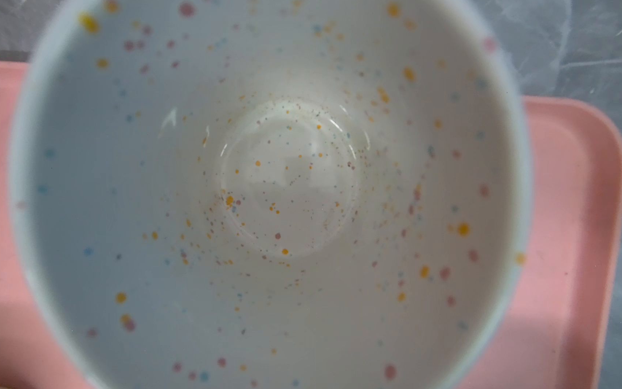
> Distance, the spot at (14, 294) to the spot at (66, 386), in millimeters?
Somewhere around 60mm.
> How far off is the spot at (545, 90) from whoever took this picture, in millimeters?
Looks like 140mm.
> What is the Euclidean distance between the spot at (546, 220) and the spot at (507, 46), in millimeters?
Estimated: 91mm.
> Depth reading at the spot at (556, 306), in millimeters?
147mm or so.
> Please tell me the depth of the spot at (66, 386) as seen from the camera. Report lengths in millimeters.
About 142mm.
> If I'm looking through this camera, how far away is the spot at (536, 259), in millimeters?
Its depth is about 144mm.
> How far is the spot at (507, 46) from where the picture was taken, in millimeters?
I'd estimate 137mm.
